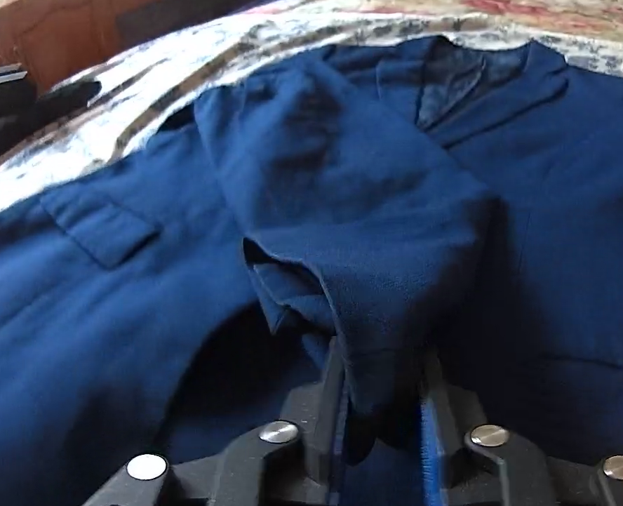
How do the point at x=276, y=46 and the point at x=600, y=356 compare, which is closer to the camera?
The point at x=600, y=356.

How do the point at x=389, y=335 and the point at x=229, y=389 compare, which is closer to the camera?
The point at x=389, y=335.

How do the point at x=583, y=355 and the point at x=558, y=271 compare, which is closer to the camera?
The point at x=583, y=355.

